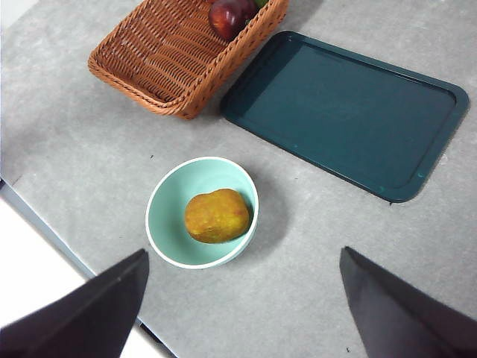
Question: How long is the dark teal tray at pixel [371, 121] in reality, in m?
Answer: around 0.267 m

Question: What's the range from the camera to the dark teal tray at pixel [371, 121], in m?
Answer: around 0.398 m

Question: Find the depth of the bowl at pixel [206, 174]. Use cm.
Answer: around 38.8 cm

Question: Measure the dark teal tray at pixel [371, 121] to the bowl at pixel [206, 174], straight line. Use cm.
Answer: around 20.5 cm

